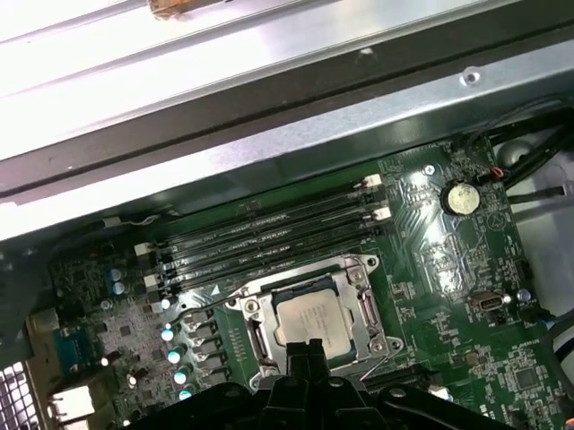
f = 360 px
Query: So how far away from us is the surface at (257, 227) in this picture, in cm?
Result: It's about 23.1 centimetres away.
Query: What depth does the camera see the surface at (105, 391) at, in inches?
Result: Roughly 8.8 inches.
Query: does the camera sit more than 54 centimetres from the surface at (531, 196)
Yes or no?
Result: No.
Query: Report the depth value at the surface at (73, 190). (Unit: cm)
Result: Somewhere near 8.5 centimetres.
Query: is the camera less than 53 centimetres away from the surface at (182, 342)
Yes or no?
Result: Yes.
